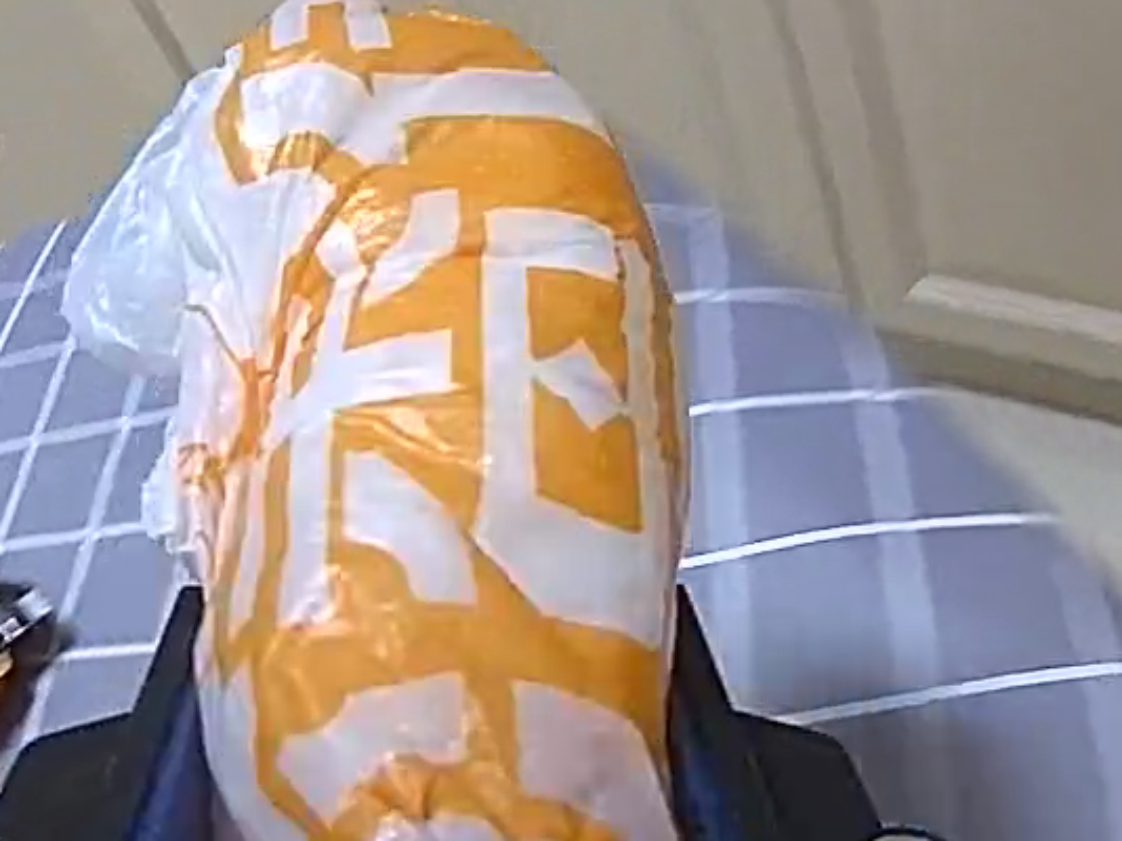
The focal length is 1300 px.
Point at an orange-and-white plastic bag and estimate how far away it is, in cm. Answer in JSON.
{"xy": [383, 251], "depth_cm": 11.6}
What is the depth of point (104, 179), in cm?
145.0
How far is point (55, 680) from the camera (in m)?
0.299
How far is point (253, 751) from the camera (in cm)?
9.0
